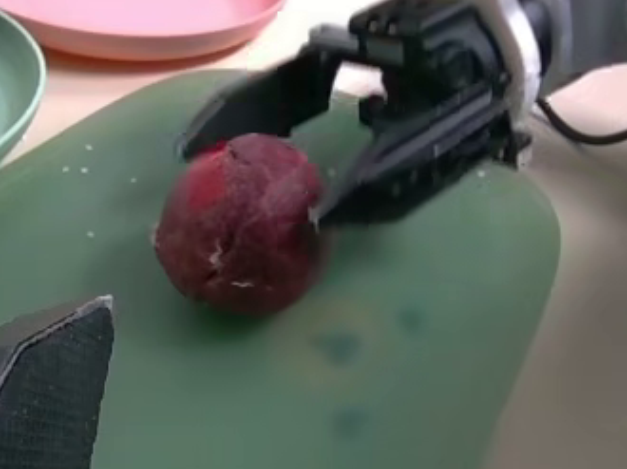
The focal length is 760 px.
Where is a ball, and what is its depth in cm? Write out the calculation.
Position in the image: (238, 243)
Edges: (240, 137), (240, 314)
Size in pixels = 314 − 137 = 177 px
Real size ≈ 5.5 cm
Depth = focal length × real size / size in pixels = 760 × 5.5 / 177 = 23.6 cm
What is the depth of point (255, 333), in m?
0.25
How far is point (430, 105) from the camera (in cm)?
26.8
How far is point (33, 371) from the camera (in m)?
0.07
